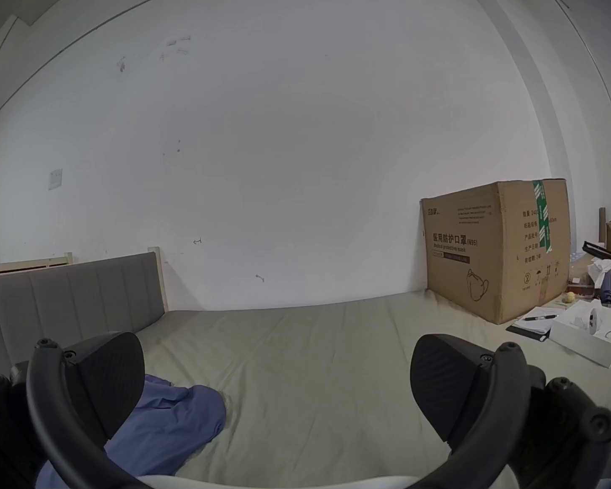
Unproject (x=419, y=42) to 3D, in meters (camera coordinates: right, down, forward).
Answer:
(0.862, -1.368, 1.143)

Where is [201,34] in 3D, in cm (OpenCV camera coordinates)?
(-69.7, -147.6, 111.8)

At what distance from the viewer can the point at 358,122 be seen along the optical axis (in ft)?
3.907

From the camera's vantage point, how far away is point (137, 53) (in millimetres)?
1097

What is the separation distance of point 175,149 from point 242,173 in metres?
0.460

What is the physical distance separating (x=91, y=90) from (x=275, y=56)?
1.545 meters

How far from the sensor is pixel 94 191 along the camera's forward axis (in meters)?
1.170

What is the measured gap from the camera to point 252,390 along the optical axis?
0.539 metres

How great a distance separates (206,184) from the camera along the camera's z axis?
3.950ft

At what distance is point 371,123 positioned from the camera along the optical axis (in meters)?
1.191

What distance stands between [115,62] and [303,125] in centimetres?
169.5

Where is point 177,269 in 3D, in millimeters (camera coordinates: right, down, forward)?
(-727, 159, 1232)

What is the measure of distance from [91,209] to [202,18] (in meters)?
1.653

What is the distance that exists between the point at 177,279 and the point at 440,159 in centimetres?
167.8

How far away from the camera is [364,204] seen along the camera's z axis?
1.225 meters

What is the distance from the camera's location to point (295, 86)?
117.0cm

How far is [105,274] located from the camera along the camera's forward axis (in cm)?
74.7

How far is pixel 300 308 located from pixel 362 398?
72.9 centimetres
